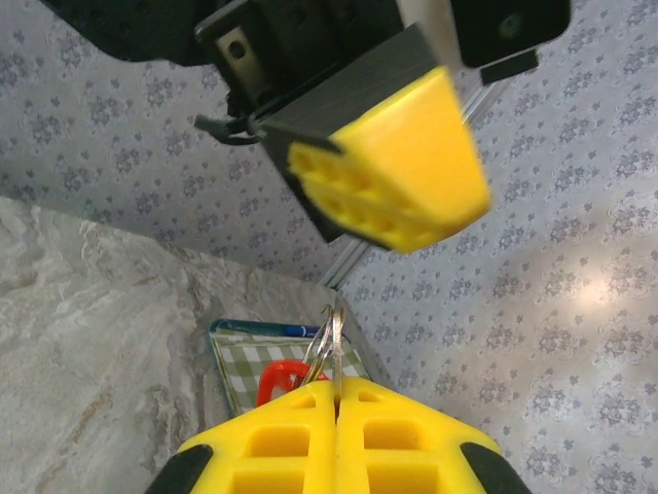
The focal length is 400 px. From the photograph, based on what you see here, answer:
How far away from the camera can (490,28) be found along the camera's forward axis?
156 mm

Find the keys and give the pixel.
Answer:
[281, 382]

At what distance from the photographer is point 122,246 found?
643mm

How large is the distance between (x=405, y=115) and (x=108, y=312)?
54.7cm

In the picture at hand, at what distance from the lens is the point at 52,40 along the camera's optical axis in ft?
1.740

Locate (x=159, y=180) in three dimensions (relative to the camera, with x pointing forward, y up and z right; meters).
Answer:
(0.706, 0.118, -0.301)

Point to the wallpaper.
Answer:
(597,293)

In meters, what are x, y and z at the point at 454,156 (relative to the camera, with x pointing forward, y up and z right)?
(0.101, 0.023, 0.031)

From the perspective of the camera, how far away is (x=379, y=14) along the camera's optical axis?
0.138m

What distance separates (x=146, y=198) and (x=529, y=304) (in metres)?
0.682

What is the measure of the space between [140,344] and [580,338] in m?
0.617

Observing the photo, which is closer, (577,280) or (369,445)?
(369,445)

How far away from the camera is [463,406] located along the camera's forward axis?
0.682 meters

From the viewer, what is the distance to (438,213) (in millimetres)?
101

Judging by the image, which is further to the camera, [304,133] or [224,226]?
[224,226]

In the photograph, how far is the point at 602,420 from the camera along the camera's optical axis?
533mm

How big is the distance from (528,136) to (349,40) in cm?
70.6

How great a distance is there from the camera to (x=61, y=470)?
368mm

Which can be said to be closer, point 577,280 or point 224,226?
point 577,280
